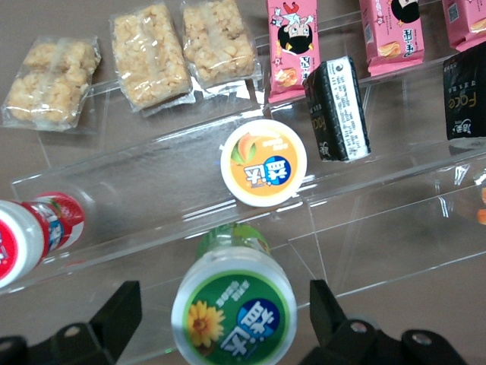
Would the orange gum located at (263, 163) go between two walls 3 in apart? Return a boolean.
true
In this picture, how far from the camera is the red gum located at (30, 232)?
~7.2 in
